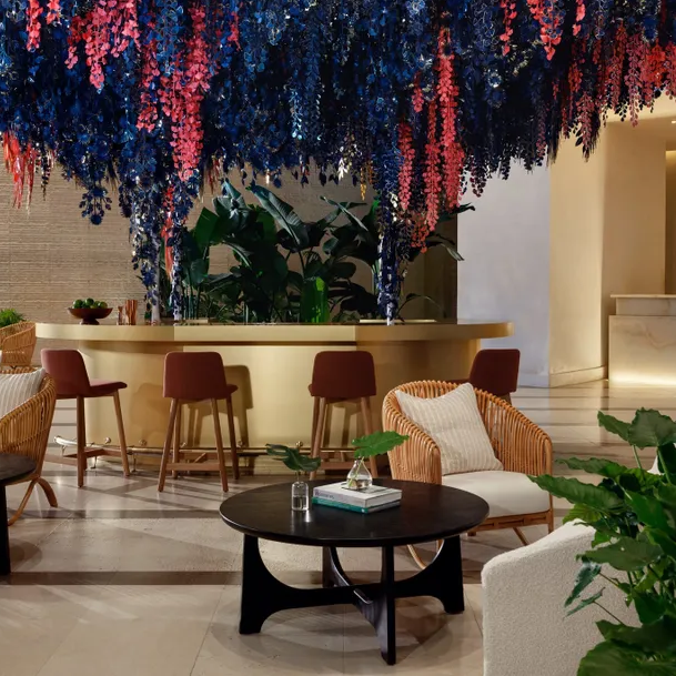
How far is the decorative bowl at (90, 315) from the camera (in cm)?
818.0
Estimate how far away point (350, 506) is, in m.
3.662
